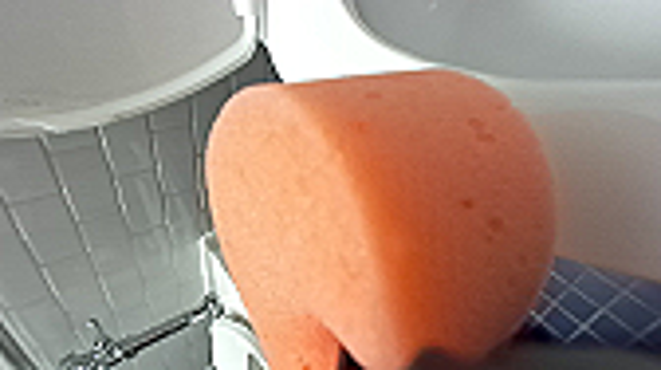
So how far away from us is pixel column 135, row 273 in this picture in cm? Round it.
79 cm.
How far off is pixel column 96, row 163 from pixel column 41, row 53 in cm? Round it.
39 cm.
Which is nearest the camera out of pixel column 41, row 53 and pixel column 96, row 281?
Pixel column 41, row 53.
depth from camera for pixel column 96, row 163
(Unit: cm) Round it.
61 cm.
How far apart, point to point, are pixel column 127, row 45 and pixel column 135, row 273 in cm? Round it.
65 cm.
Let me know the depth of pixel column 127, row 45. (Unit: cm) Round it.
29 cm.
